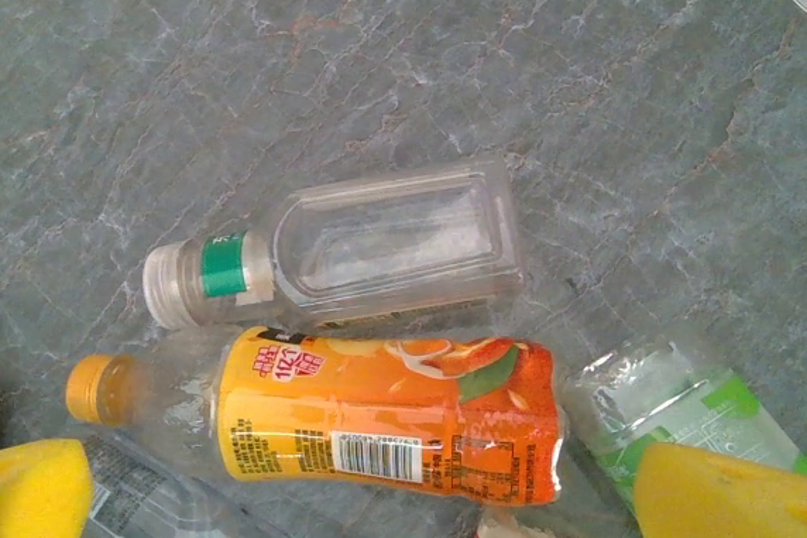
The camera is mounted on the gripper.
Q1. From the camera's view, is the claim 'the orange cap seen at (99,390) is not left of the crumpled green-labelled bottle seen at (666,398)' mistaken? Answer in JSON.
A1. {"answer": "yes"}

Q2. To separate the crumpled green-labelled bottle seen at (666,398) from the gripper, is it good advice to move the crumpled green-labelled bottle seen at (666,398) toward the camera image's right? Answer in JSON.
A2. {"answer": "yes"}

